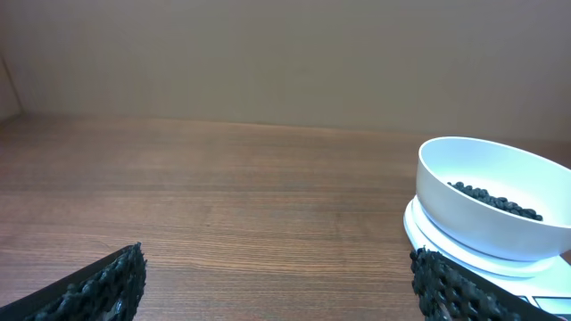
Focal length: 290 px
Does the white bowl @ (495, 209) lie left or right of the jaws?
Right
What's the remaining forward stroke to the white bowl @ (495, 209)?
0.125 meters
